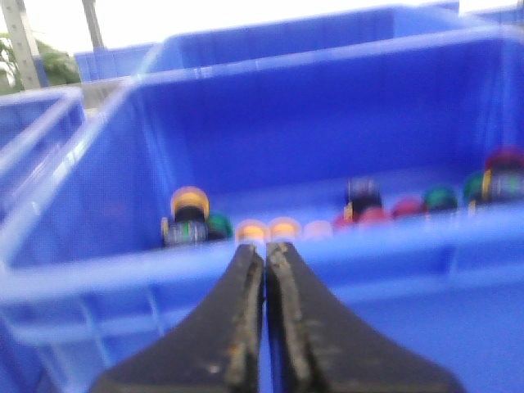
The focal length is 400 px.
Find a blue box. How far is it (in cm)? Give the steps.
Location: (219, 47)
Endpoints: (310, 18), (313, 49)
Apparent size = sqrt((313 - 310)**2 + (49 - 18)**2) = 31 px
True size ~ 5.6 cm
Distance = focal length * true size / apparent size = 400 * 5.6 / 31 = 72.3 cm
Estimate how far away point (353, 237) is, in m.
0.18
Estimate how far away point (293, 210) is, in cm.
47.2
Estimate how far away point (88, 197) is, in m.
0.29
